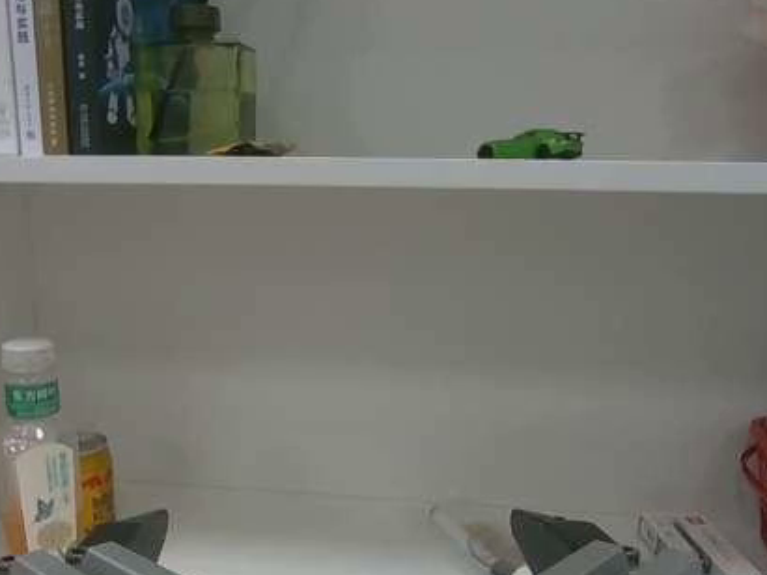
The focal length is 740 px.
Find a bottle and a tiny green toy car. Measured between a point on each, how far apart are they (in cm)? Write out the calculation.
Bottle: pixel (36, 467), depth ≈ 57.1 cm
Tiny green toy car: pixel (543, 140), depth ≈ 54.3 cm
Gap in the image plane ≈ 45.8 cm
Depth gap = 57.1 − 54.3 = 2.8 cm
Distance = √(gap in the image plane² + depth gap²) = √(45.8² + 2.8²) = 45.9 cm
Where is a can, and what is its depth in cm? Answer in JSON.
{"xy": [96, 462], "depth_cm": 66.7}
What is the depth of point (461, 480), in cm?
75.7
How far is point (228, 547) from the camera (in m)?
0.673
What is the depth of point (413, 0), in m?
0.657
